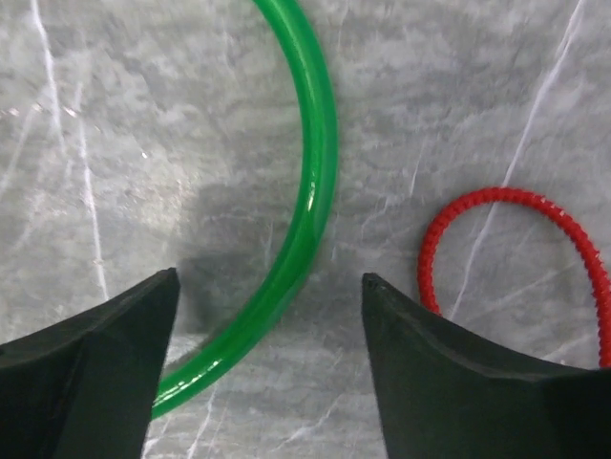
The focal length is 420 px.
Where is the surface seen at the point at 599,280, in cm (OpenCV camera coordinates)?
(10.8, 1.9, 15.7)

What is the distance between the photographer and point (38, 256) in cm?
15.3

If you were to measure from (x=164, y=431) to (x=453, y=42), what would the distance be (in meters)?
0.184

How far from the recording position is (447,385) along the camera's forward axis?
73mm

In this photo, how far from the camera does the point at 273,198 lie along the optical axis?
0.153 metres

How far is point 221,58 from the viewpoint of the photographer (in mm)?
145

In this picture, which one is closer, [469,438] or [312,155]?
[469,438]

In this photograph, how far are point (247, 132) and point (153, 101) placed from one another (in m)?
0.036

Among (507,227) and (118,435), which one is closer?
(118,435)

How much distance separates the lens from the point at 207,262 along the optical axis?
0.155m

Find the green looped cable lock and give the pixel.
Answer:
(319, 163)

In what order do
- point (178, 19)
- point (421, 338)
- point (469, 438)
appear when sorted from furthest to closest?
point (178, 19)
point (421, 338)
point (469, 438)

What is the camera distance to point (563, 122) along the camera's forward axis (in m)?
0.153

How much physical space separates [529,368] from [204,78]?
13.0 centimetres

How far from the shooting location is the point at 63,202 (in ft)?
0.492

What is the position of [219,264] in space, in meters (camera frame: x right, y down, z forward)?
(-0.033, 0.013, 0.156)

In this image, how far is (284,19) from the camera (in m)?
0.135

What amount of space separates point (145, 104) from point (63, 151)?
36 millimetres
